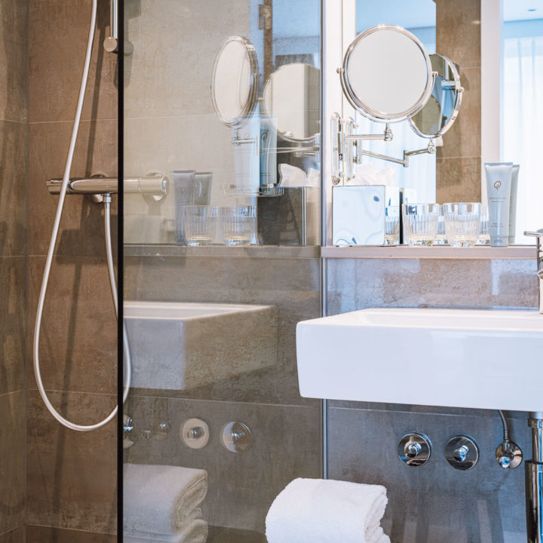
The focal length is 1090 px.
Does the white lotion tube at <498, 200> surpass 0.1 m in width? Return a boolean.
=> false
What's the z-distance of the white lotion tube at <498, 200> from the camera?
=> around 2.21 m
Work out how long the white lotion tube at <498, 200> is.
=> around 0.17 m
